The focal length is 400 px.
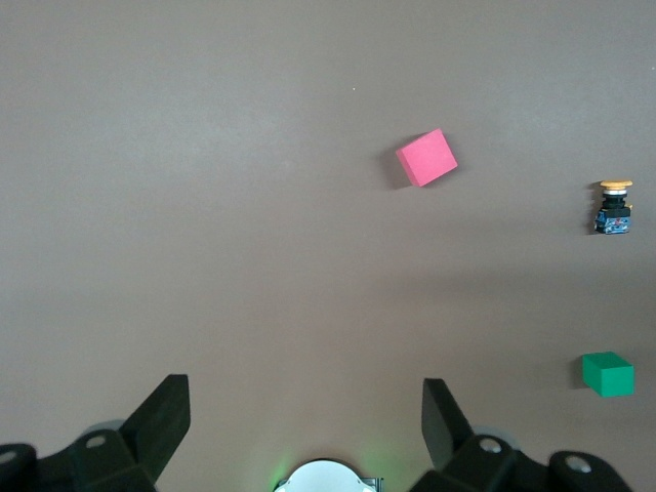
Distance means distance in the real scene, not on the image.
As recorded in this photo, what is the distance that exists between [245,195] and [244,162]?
0.051 m

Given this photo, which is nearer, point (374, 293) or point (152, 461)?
point (152, 461)

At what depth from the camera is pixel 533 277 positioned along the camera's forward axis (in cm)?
63.9

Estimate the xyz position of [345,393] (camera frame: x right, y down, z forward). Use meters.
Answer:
(0.026, 0.247, 0.688)

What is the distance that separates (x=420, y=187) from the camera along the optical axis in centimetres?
61.7

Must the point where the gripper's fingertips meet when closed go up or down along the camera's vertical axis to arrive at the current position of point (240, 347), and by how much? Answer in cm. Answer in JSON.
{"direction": "down", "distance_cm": 10.4}

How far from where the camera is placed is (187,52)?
588mm

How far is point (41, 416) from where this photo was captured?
0.715 metres

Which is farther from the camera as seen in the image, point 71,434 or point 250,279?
point 71,434

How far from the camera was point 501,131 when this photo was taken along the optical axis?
1.958 feet

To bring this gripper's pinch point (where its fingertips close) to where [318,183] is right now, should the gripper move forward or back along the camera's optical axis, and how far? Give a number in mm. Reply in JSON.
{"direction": "forward", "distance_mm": 457}

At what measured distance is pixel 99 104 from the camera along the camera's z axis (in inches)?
23.88

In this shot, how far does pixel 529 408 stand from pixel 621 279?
264mm

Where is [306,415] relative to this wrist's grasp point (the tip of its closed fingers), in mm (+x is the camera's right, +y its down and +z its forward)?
(-32, 229, 534)

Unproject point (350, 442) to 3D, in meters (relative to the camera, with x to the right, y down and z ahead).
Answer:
(0.034, 0.342, 0.706)

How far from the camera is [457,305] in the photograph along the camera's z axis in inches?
25.68

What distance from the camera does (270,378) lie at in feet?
2.253

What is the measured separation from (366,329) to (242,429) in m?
0.292

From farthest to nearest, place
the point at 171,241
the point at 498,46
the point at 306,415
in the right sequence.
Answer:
the point at 306,415 → the point at 171,241 → the point at 498,46

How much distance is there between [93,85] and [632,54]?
0.800 m

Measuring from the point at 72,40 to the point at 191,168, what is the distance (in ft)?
0.829

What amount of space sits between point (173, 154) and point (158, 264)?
0.182m

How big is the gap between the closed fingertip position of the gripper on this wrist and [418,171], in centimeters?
44.8

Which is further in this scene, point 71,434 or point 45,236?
point 71,434

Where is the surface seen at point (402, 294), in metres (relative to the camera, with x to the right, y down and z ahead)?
(0.116, 0.072, 0.652)

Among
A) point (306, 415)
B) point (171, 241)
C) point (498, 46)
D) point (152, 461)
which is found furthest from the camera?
point (306, 415)

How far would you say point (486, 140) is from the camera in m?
0.600
